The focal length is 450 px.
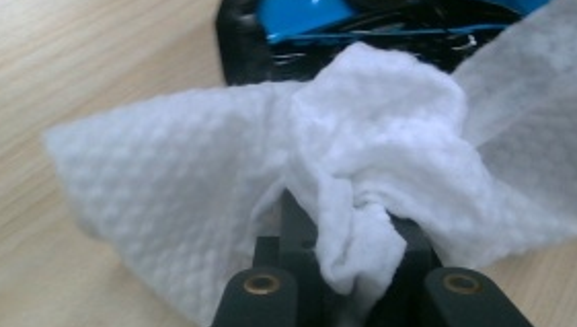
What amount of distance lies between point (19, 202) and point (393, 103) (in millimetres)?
98

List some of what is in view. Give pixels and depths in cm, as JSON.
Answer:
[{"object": "bunched white wipe", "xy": [372, 144], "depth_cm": 7.8}]

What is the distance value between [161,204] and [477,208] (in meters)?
0.054

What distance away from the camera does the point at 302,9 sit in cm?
12.9

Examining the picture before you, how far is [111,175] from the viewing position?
75 millimetres

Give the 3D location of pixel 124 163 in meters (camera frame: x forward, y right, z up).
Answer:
(0.075, -0.027, 0.000)

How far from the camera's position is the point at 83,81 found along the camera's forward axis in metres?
0.138

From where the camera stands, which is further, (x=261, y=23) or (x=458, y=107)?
(x=261, y=23)

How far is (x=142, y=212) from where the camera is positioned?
0.078 m

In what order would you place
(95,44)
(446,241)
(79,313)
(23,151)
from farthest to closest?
(95,44), (23,151), (79,313), (446,241)

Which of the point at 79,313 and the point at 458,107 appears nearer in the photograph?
the point at 458,107

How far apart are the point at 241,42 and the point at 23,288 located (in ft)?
0.260

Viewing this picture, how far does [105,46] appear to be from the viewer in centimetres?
14.7

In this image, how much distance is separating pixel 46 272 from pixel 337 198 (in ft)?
0.252

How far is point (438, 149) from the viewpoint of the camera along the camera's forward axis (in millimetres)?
75

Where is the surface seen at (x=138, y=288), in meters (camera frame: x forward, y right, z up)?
(0.108, -0.037, -0.031)

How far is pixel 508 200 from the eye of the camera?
82mm

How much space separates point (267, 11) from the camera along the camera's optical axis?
0.408 feet
